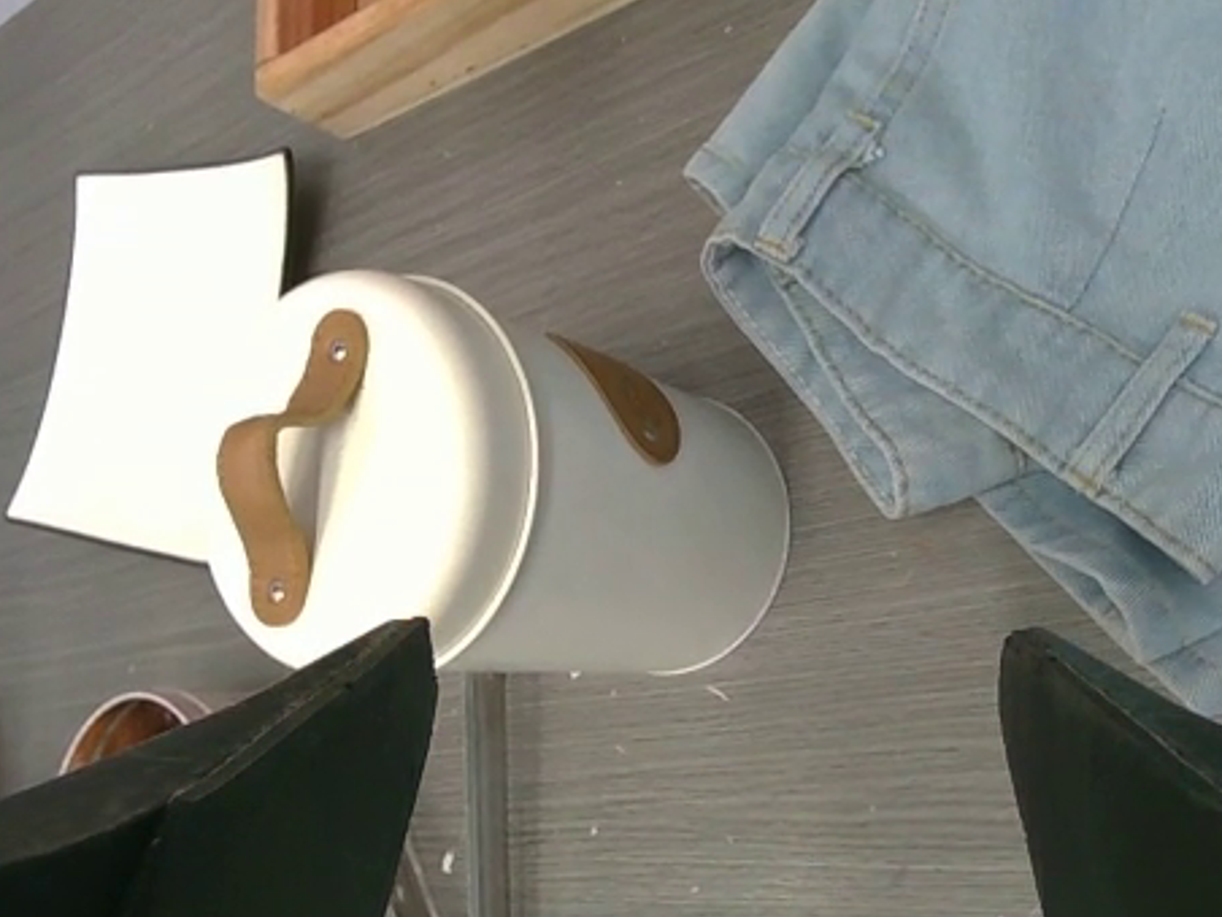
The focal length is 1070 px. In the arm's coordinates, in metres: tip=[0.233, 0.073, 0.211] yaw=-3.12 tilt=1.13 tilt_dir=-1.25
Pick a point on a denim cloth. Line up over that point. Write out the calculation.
Denim cloth: pixel (1161, 198)
Spot straight below the gripper: (1073, 677)
Error right in the picture ≈ 0.038 m
Error up in the picture ≈ 0.138 m
Picture right, in the arm's axes = (cos(yaw), sin(yaw)) = (cos(-3.12), sin(-3.12)) = (-1.000, -0.022)
Picture up, in the arm's axes = (-sin(yaw), cos(yaw)) = (0.022, -1.000)
Move = error right · picture right + error up · picture up = 0.038 · (-1.000, -0.022) + 0.138 · (0.022, -1.000) = (-0.035, -0.139) m
Goal = tip + move = (0.233, 0.073) + (-0.035, -0.139) = (0.198, -0.066) m
Length of the move = √((-0.035)² + (-0.139)²) = 0.143 m
Lined up to begin with (within 0.02 m)? 0.143 ≥ 0.02, so no
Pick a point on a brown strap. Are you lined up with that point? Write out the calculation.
Brown strap: pixel (277, 555)
Spot straight below the gripper: (1073, 677)
Error right in the picture ≈ -0.155 m
Error up in the picture ≈ 0.028 m
Picture right, in the arm's axes = (cos(yaw), sin(yaw)) = (cos(-3.12), sin(-3.12)) = (-1.000, -0.022)
Picture up, in the arm's axes = (-sin(yaw), cos(yaw)) = (0.022, -1.000)
Move = error right · picture right + error up · picture up = -0.155 · (-1.000, -0.022) + 0.028 · (0.022, -1.000) = (0.156, -0.025) m
Goal = tip + move = (0.233, 0.073) + (0.156, -0.025) = (0.389, 0.048) m
Length of the move = √(0.156² + (-0.025)²) = 0.158 m
Lined up (within 0.02 m)? 0.158 ≥ 0.02, so no
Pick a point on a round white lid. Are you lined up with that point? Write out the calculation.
Round white lid: pixel (409, 493)
Spot straight below the gripper: (1073, 677)
Error right in the picture ≈ -0.116 m
Error up in the picture ≈ 0.042 m
Picture right, in the arm's axes = (cos(yaw), sin(yaw)) = (cos(-3.12), sin(-3.12)) = (-1.000, -0.022)
Picture up, in the arm's axes = (-sin(yaw), cos(yaw)) = (0.022, -1.000)
Move = error right · picture right + error up · picture up = -0.116 · (-1.000, -0.022) + 0.042 · (0.022, -1.000) = (0.117, -0.039) m
Goal = tip + move = (0.233, 0.073) + (0.117, -0.039) = (0.350, 0.034) m
Length of the move = √(0.117² + (-0.039)²) = 0.123 m
Lined up (within 0.02 m)? 0.123 ≥ 0.02, so no
